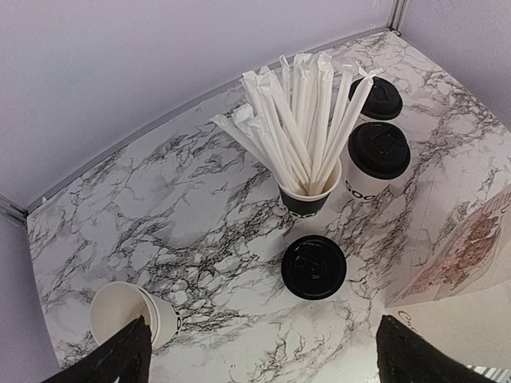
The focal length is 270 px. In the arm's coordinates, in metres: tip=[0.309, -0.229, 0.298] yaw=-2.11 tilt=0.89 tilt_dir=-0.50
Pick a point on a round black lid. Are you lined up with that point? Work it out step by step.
Round black lid: at (313, 262)
Spot straight below the gripper: (275, 324)
Offset right in the picture ≈ 0.055 m
Offset up in the picture ≈ 0.084 m
Picture right, in the arm's axes = (cos(yaw), sin(yaw)) = (cos(-2.11), sin(-2.11)) = (-0.513, -0.858)
Picture up, in the arm's axes = (-sin(yaw), cos(yaw)) = (0.858, -0.513)
Move = offset right × picture right + offset up × picture up = 0.055 × (-0.513, -0.858) + 0.084 × (0.858, -0.513) = (0.044, -0.090) m
Goal = tip + move = (0.309, -0.229) + (0.044, -0.090) = (0.353, -0.319) m
Distance to move = √(0.044² + (-0.090)²) = 0.100 m
Lined up (within 0.02 m)? 0.100 ≥ 0.02, so no
